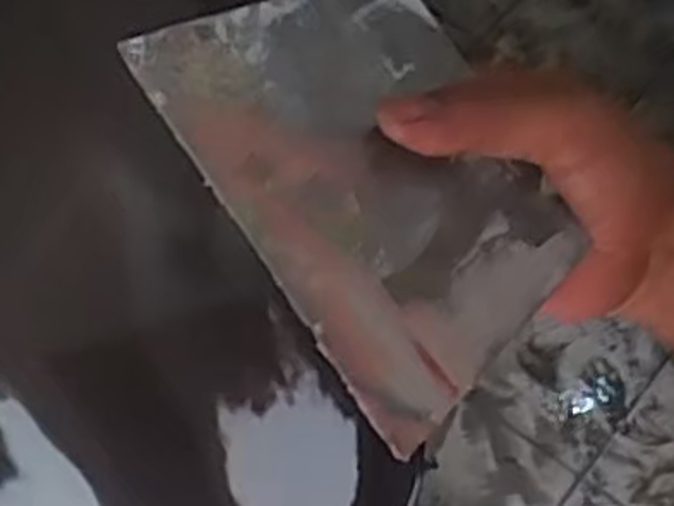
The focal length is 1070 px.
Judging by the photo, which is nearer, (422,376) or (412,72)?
(422,376)

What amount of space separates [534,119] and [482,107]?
0.054 ft

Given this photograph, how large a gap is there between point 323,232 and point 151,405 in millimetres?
129

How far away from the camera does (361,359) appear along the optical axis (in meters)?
0.313

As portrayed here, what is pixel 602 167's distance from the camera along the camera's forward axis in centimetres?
33.3

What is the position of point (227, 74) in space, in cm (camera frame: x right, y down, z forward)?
(-3.3, -5.4, 32.7)

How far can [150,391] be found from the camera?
412 millimetres

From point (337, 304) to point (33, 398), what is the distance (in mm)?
142

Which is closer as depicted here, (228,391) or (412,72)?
(412,72)

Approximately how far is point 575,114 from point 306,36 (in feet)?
0.288

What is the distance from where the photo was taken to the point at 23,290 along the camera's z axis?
0.409 meters

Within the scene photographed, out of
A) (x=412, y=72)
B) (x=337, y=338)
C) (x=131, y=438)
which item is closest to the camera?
(x=337, y=338)

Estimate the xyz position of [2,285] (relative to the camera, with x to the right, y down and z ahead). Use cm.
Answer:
(-12.7, 1.2, 40.6)

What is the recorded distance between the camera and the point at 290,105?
1.089 feet

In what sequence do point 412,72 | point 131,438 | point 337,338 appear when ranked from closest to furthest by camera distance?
point 337,338 < point 412,72 < point 131,438

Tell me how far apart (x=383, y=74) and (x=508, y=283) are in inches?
3.07

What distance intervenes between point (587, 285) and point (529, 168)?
0.170ft

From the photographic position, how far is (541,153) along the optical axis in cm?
34.2

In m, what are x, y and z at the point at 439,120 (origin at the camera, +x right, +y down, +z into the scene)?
(0.031, -0.040, 0.328)

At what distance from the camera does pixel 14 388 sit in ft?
1.285

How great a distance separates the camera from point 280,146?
326mm

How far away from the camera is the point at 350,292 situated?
31.7 centimetres

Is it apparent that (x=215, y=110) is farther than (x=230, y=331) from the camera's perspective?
No
